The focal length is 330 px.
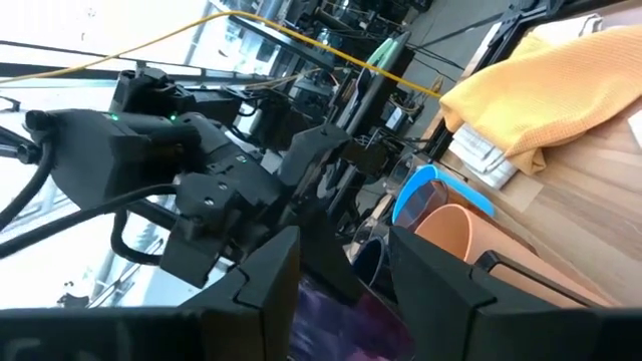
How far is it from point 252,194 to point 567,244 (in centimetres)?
31.4

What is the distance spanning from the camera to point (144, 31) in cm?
305.6

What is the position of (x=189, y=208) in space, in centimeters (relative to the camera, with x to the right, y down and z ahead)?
(-7.9, 1.6, 19.9)

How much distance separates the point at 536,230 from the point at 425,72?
10.718 ft

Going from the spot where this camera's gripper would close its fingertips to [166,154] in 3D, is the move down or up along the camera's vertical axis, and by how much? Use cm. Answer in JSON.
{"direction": "up", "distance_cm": 3.8}

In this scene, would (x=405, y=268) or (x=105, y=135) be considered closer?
(x=405, y=268)

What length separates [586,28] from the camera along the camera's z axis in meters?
0.412

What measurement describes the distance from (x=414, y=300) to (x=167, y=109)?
272 millimetres

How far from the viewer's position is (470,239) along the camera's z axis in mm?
178

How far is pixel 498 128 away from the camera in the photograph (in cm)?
46.3

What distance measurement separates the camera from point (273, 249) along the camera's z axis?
0.281 feet

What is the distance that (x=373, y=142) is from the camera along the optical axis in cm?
71.5

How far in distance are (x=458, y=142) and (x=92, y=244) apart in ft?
14.248

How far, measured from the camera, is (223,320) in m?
0.041

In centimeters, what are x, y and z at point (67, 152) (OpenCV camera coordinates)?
(-16.1, -1.9, 20.8)

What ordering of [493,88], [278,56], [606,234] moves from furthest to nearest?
1. [278,56]
2. [493,88]
3. [606,234]

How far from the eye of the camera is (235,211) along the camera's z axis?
223mm

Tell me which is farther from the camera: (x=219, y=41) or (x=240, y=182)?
(x=219, y=41)

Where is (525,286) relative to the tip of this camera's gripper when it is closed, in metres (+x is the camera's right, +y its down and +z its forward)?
(0.092, 0.033, 0.049)

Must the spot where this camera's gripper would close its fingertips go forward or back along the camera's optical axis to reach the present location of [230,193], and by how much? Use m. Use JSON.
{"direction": "forward", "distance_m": 0.112}

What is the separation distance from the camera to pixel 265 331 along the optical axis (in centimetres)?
6.2

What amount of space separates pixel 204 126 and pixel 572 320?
0.273m

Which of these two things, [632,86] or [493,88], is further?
[493,88]

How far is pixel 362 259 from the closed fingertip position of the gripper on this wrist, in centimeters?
34.4

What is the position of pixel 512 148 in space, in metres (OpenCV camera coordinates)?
(0.247, -0.043, 0.407)

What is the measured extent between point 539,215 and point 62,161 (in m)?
0.456

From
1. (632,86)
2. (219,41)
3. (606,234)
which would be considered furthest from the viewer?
(219,41)
